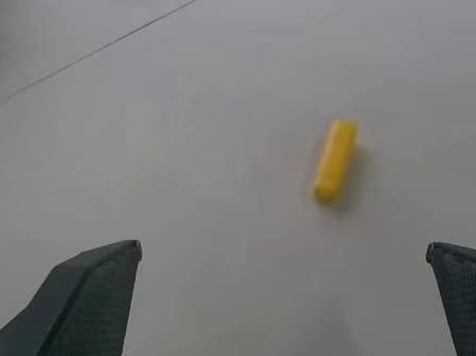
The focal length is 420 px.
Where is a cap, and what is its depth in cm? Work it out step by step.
Location: (336, 161)
Endpoints: (324, 206), (345, 120)
Apparent span = √((345 − 324)² + (206 − 120)²) = 89 px
True span ≈ 3.6 cm
Depth = focal length × true span ÷ apparent span = 420 × 3.6 ÷ 89 = 17.0 cm
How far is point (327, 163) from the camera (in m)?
0.163
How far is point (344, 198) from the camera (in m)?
0.166
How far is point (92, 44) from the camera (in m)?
0.236
